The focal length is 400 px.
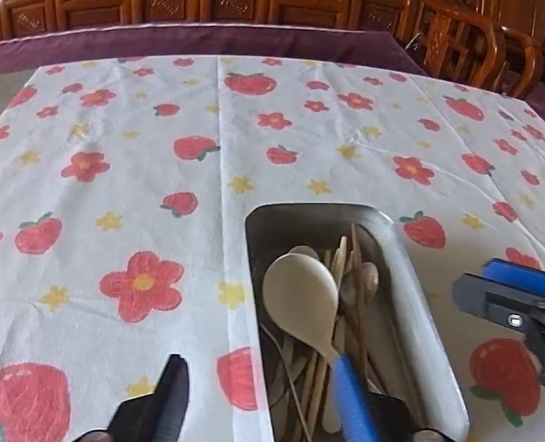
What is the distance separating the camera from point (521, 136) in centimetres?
61.9

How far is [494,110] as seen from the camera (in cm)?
67.7

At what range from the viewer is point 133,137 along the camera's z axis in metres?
0.46

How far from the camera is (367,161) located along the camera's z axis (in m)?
0.47

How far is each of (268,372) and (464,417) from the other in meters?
0.14

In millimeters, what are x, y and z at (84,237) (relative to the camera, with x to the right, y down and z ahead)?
(-172, 12, 341)

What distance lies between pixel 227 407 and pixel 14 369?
16.4 cm

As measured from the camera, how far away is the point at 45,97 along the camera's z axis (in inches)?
20.85

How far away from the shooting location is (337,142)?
0.49 metres

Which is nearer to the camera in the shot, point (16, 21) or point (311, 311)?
point (311, 311)

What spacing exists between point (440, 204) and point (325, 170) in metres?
0.14

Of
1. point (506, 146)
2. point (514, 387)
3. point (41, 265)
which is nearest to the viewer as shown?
point (514, 387)

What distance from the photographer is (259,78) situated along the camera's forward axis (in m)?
0.61

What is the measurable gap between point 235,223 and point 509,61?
98.9cm

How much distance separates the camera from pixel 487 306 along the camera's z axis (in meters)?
0.16

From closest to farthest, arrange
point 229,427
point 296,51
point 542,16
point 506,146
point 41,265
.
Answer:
point 229,427 < point 41,265 < point 506,146 < point 296,51 < point 542,16

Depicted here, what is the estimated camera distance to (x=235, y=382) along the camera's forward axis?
26.2cm

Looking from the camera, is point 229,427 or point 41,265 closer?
point 229,427

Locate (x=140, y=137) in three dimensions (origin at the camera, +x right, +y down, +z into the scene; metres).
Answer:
(-0.157, -0.103, 0.460)

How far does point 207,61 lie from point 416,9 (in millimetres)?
877

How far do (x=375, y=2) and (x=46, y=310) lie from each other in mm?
1332

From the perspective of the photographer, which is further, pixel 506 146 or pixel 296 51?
pixel 296 51

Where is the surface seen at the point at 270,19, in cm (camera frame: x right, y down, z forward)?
(-0.3, -66.1, 120.4)
